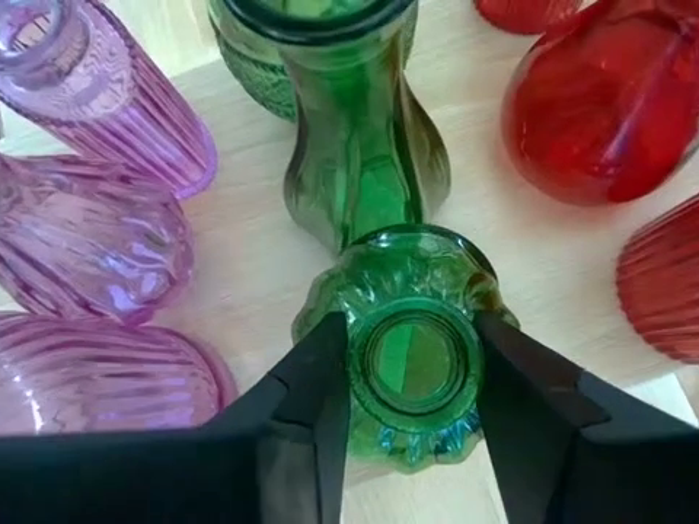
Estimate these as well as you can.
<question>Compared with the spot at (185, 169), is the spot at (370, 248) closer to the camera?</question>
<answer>yes</answer>
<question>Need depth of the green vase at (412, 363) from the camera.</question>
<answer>around 0.094m</answer>
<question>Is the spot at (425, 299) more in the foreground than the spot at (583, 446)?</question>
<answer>no</answer>
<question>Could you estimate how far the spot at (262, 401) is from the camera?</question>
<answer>around 0.067m</answer>
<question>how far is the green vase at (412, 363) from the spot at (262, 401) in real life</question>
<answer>around 0.037m</answer>
